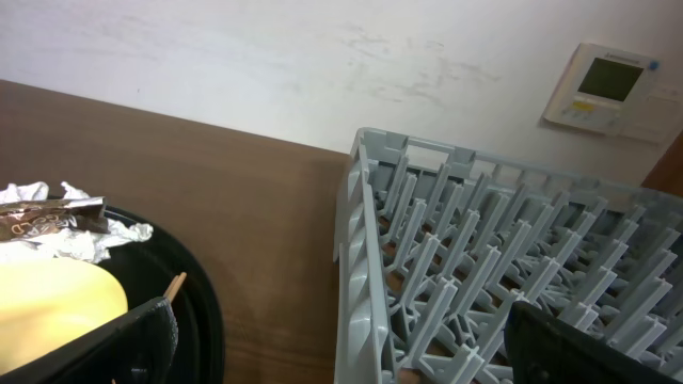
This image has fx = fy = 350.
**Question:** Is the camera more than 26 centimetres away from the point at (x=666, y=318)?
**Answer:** yes

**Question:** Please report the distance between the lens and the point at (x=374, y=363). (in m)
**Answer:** about 0.165 metres

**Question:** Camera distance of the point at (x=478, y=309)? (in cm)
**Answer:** about 33.6 centimetres

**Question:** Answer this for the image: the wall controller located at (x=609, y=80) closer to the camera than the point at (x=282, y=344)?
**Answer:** no

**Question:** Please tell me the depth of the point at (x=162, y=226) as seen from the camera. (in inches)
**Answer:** about 14.3 inches

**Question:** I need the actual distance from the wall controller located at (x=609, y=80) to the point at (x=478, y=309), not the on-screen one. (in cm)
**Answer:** about 45.6 centimetres

